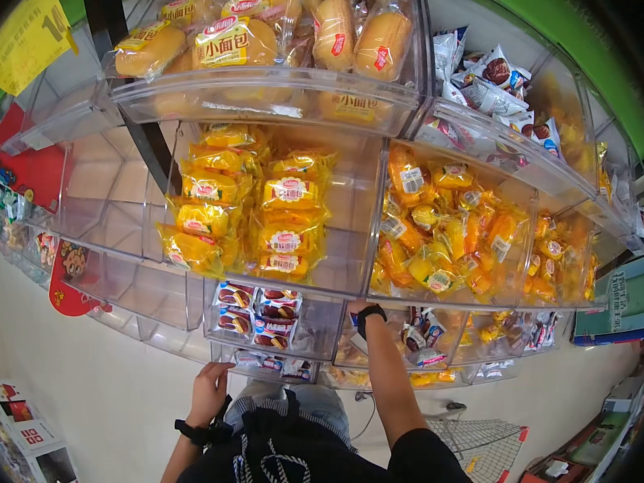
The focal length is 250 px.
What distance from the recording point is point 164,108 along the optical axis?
0.606 ft

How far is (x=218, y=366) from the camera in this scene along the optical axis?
1.212 feet

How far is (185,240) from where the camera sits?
0.28m

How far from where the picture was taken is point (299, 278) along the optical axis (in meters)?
0.37

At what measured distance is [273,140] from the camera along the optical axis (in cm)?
39.6

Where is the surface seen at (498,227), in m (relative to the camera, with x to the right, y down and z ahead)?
(0.323, -0.027, 0.367)

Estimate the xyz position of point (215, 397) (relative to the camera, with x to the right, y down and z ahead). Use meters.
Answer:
(-0.177, 0.263, 0.330)

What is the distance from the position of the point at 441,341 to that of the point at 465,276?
0.32 metres

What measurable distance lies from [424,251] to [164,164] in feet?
1.34

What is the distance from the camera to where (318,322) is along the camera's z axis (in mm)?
760

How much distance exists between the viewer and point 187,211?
0.29 meters

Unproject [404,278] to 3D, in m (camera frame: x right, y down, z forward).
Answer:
(0.138, 0.061, 0.396)

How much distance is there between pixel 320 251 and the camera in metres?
0.38

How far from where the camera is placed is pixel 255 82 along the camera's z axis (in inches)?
6.58

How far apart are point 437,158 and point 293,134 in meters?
0.28
